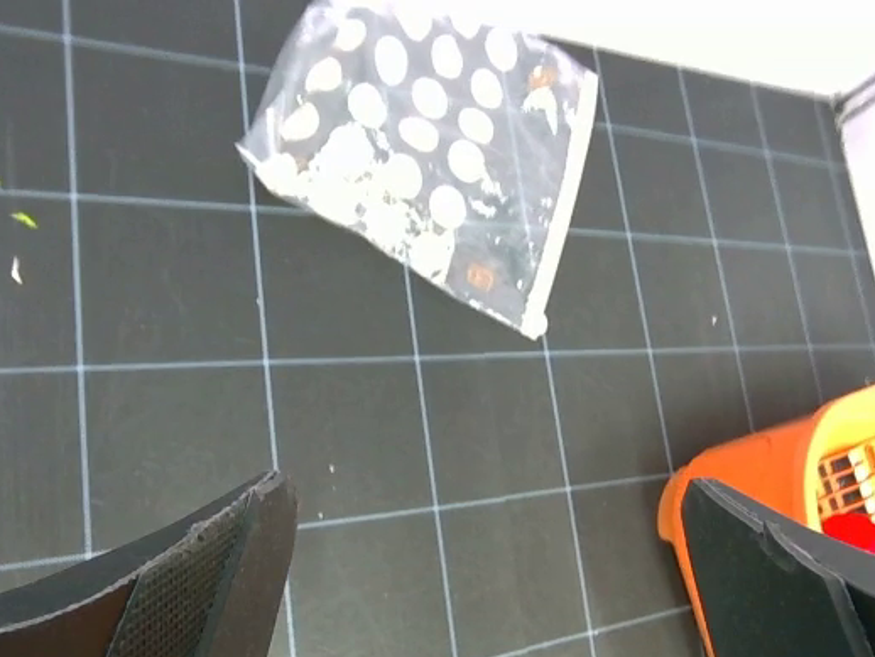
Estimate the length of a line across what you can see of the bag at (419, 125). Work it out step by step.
Physical size ~ 25.0 cm
Edges: (281, 51), (573, 209)
Apparent size = sqrt((573 - 281)**2 + (209 - 51)**2) = 332 px
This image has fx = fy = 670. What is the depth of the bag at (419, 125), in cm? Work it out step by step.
Depth = focal length * physical size / apparent size = 670 * 25.0 / 332 = 50.5 cm
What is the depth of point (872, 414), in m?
0.64
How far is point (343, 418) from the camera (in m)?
0.45
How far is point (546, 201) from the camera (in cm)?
55.3
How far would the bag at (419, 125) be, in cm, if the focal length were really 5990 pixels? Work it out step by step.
Depth = focal length * physical size / apparent size = 5990 * 25.0 / 332 = 451.1 cm
